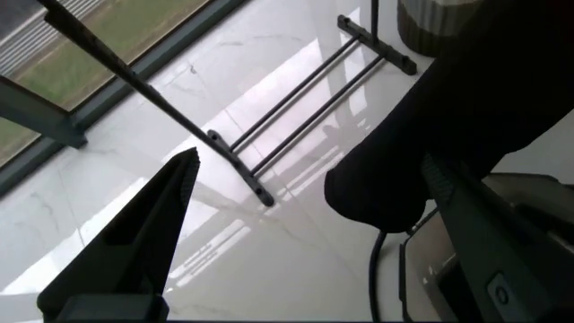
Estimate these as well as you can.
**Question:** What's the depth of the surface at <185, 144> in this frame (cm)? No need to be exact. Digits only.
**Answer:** 115

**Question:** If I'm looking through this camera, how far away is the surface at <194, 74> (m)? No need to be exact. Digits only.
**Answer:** 1.27

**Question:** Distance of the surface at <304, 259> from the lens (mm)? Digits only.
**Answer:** 901

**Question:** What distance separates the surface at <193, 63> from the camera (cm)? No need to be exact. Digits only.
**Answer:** 130

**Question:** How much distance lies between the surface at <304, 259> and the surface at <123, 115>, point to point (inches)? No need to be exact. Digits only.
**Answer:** 40

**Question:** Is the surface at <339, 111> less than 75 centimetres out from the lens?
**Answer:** No

